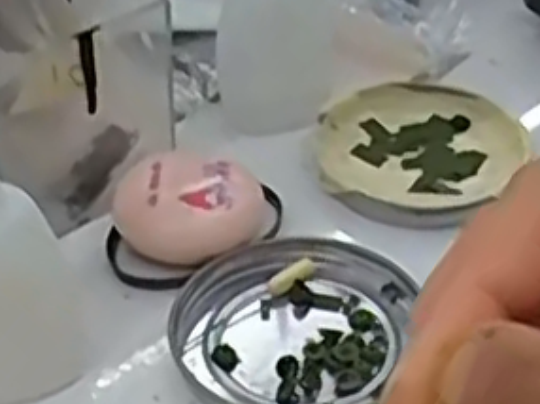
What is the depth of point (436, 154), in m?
0.424
